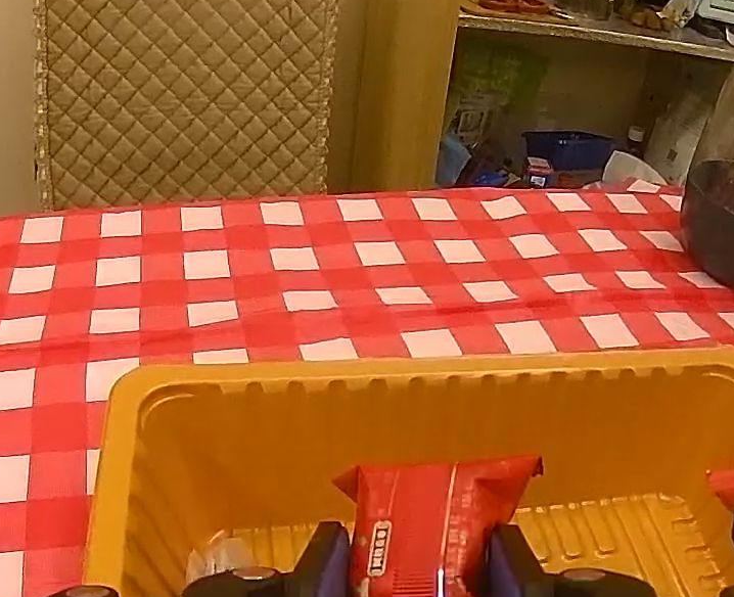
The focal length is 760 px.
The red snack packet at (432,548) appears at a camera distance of 139 millimetres.
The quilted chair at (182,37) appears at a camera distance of 990 millimetres.
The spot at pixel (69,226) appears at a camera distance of 489 millimetres.
